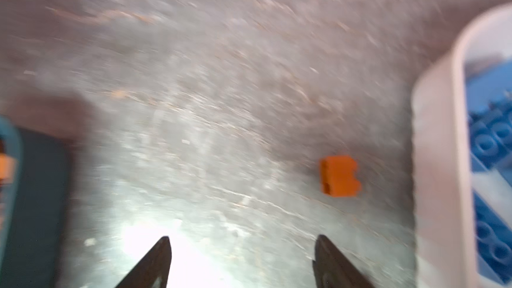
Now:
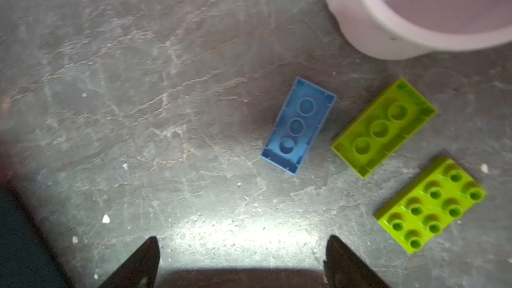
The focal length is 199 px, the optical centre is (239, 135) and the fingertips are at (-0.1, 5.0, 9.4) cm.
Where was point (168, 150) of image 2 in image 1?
[221, 240]
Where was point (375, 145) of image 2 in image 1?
out of view
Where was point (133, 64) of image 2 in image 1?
[238, 154]
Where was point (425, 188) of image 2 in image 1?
out of view
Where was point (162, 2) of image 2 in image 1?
[291, 133]
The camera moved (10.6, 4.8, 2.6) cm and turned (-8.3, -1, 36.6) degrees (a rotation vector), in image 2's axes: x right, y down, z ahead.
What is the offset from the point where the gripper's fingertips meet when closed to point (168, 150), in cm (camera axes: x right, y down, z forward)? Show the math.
Match in image 1: (221, 240)
Lens distortion: small
Without the rotation = (221, 240) rotated by (8.3, 1, -36.6) degrees = (279, 197)
Parallax in x = 279 - 168 = 111 px
Pixels from centre = 279 - 239 = 40 px
Depth = (focal length · move right - pixels from centre · move ahead) / parallax = (199 · 10.6 - 40 · 2.6) / 111 = (2109.4 - 104) / 111 = 2005.4 / 111 = 18.1 cm
Right of the camera = (x - centre x) · depth / focal length = (168 - 239) · 18.1 / 199 = -6.5 cm
Down from the camera = (y - centre y) · depth / focal length = (150 - 135) · 18.1 / 199 = 1.4 cm
Offset = (right, down, depth) - fingertips = (-6.5, 1.4, 18.1) - (-0.1, 5.0, 9.4) = (-6.4, -3.6, 8.7) cm
If I closed now, would that point be between the fingertips? no
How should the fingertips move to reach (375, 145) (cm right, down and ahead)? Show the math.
Match in image 1: out of view, so can't triangulate
Estimated depth ≈ 14.5 cm
Right of the camera = (x - centre x) · depth / focal length = (375 - 239) · 14.5 / 199 = 9.9 cm
Down from the camera = (y - centre y) · depth / focal length = (145 - 135) · 14.5 / 199 = 0.7 cm
Offset = (right, down, depth) - fingertips = (9.9, 0.7, 14.5) - (-0.1, 5.0, 9.4) = (10.0, -4.3, 5.1) cm
If I closed now, would that point be between the fingertips? no
